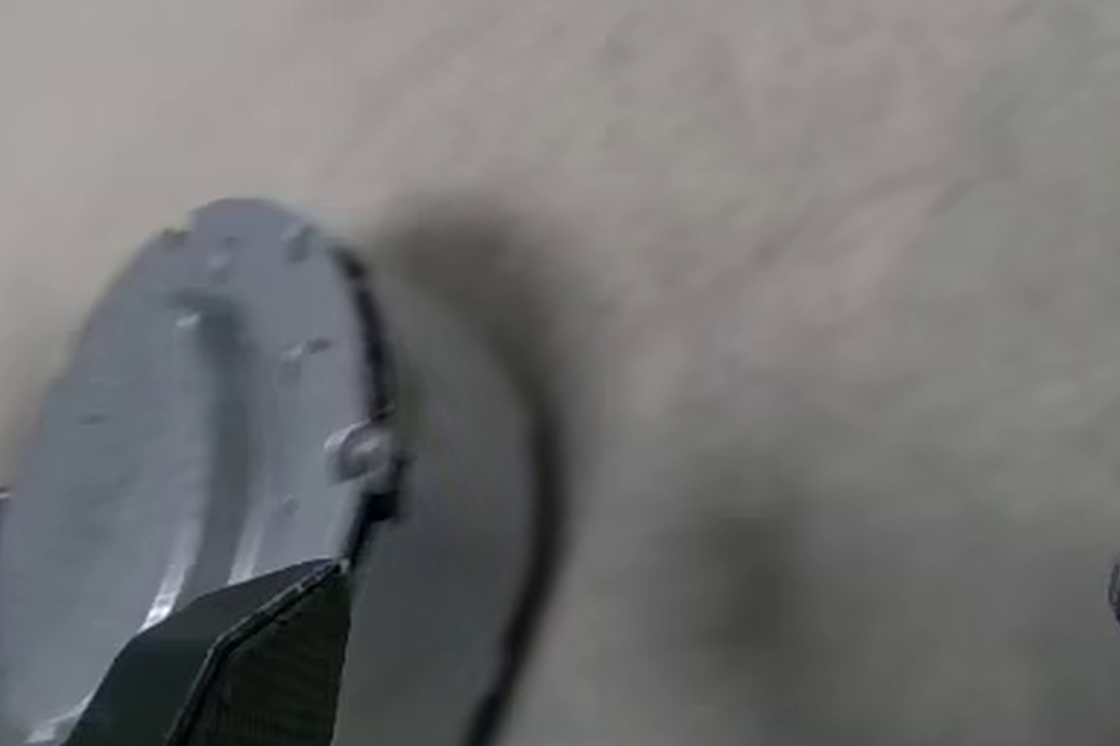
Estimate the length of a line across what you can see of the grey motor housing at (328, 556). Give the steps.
Real size ≈ 7.0 cm
Endpoints: (26, 451), (518, 622)
Apparent size = √((518 - 26)² + (622 - 451)²) = 521 px
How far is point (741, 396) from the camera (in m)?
0.138
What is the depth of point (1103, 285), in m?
0.117
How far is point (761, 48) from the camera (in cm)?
15.4
